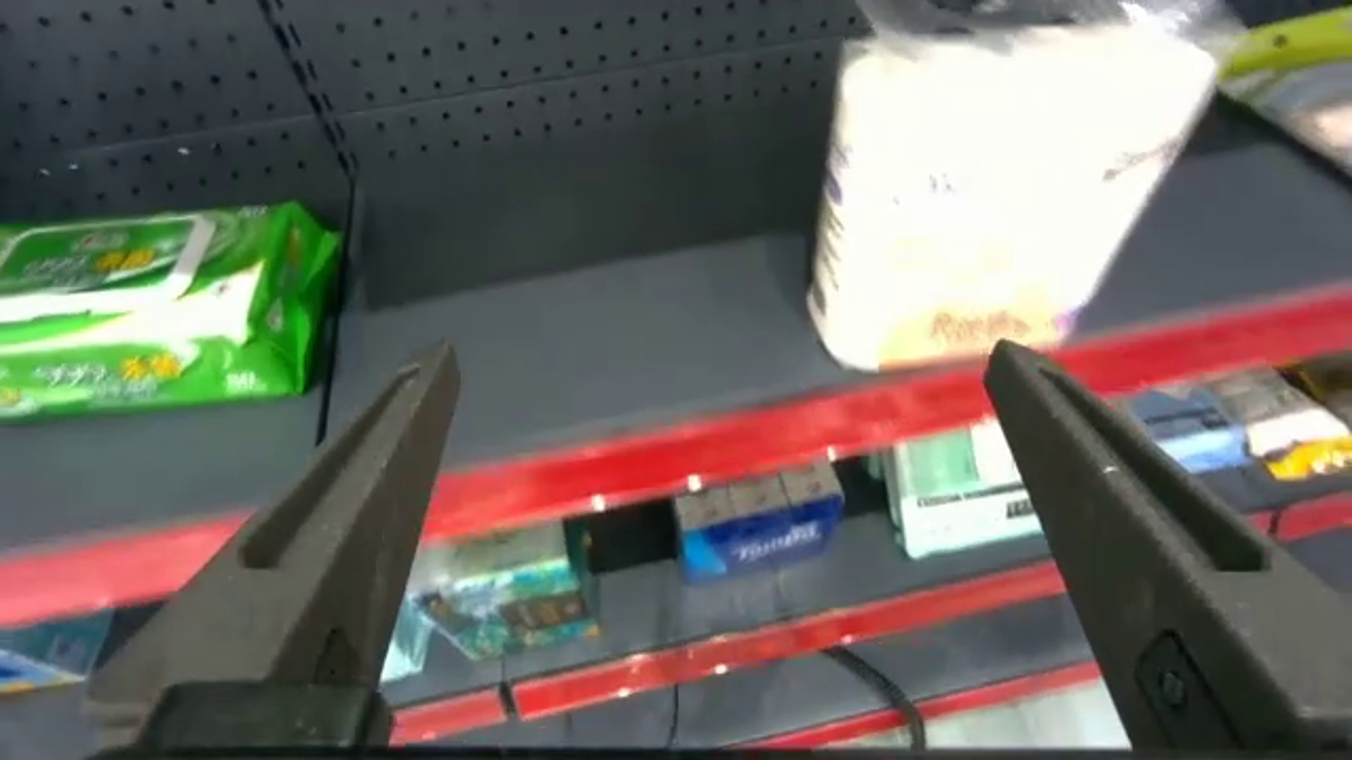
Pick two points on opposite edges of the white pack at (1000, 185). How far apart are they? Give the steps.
Actual size ≈ 15.7 cm
Edges: (822, 185), (1156, 185)
Size in the image = 1156 - 822 = 334 px
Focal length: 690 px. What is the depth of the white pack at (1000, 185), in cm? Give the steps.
Distance from the camera = focal length · actual size / size in the image = 690 · 15.7 / 334 = 32.4 cm
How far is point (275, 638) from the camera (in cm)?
6.7
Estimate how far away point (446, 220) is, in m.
0.51
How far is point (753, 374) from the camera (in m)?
0.40
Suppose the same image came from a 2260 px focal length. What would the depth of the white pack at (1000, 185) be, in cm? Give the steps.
Distance from the camera = focal length · actual size / size in the image = 2260 · 15.7 / 334 = 106.2 cm
